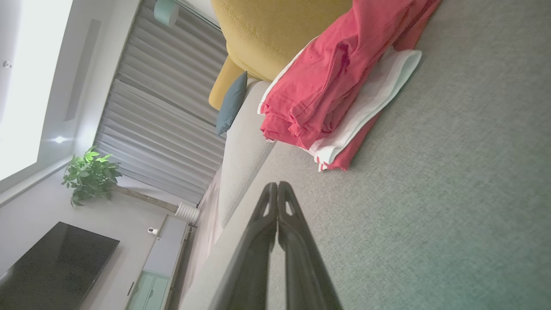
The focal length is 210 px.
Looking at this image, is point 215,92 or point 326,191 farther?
point 215,92

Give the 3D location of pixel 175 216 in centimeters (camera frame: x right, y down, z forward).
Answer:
(-151.7, 67.7, 320.7)

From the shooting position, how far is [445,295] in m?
0.114

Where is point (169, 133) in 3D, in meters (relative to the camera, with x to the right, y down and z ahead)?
(-1.872, -0.679, 3.714)

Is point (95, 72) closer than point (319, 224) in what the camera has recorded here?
No

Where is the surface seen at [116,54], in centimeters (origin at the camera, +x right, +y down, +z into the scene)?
(-237.4, -175.2, 305.5)

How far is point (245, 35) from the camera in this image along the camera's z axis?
50.4 centimetres

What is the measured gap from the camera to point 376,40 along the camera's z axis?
0.173 metres

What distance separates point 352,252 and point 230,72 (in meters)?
2.857

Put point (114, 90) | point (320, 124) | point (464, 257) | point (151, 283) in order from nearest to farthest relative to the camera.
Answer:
point (464, 257)
point (320, 124)
point (151, 283)
point (114, 90)

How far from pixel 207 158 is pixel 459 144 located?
162.24 inches

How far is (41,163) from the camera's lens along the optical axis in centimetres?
293.1

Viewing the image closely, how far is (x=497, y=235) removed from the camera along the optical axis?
105 mm

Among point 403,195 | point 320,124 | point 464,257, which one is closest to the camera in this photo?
point 464,257

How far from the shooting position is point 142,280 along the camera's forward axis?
2194mm

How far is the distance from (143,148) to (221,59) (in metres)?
2.054

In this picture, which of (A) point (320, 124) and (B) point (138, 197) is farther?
(B) point (138, 197)

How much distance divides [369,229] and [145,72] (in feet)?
13.484

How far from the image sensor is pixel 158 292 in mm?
2180

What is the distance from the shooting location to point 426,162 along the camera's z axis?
149 millimetres

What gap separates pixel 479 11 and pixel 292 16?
40.3cm

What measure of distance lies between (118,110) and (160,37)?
4.445 feet

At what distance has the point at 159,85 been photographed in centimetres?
339.0
